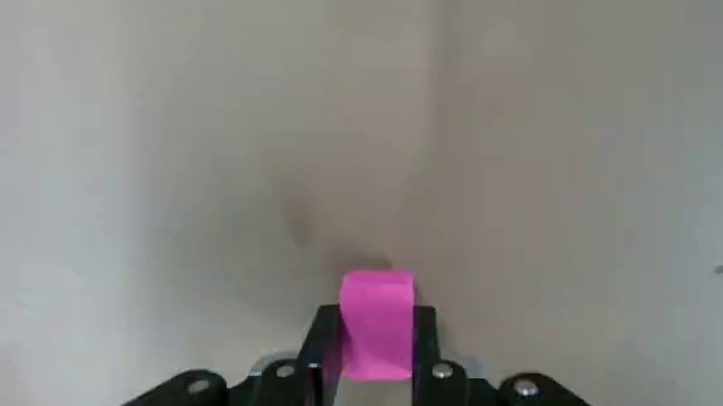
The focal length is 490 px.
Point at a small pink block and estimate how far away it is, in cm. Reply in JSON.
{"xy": [375, 298], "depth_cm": 15.0}
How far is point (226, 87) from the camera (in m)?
0.164
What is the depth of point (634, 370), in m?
0.182
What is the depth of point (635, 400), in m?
0.184
